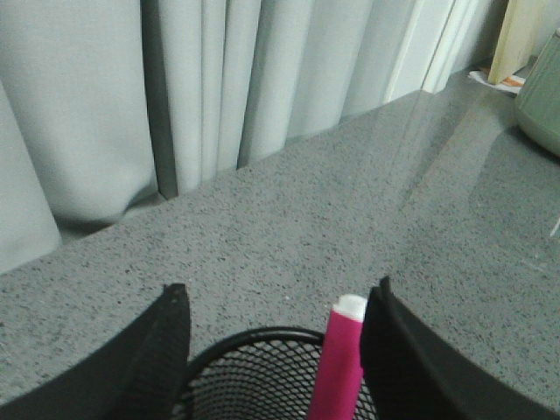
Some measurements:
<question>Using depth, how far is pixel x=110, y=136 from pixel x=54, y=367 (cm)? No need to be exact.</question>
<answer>About 17 centimeters, straight-line.</answer>
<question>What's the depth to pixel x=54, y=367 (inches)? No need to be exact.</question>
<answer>I'd estimate 9 inches.</answer>
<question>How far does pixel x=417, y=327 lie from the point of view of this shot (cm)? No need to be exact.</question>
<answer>About 9 centimeters.</answer>
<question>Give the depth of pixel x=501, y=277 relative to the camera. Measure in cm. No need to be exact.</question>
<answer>It's about 35 centimeters away.</answer>
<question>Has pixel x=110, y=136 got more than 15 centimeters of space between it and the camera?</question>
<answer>Yes.</answer>
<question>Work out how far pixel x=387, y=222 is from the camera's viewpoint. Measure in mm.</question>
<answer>About 389 millimeters from the camera.</answer>
